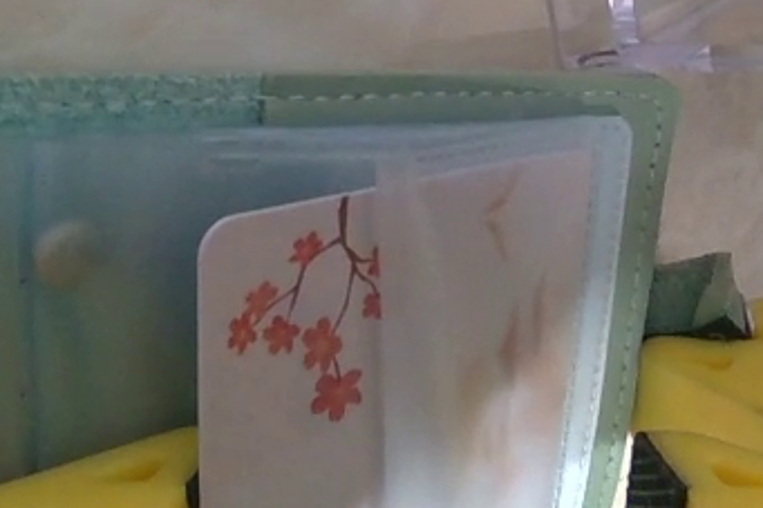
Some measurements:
What is the separation between the fingertips and the blossom-printed card at pixel (294, 455) (mm)?
21 mm
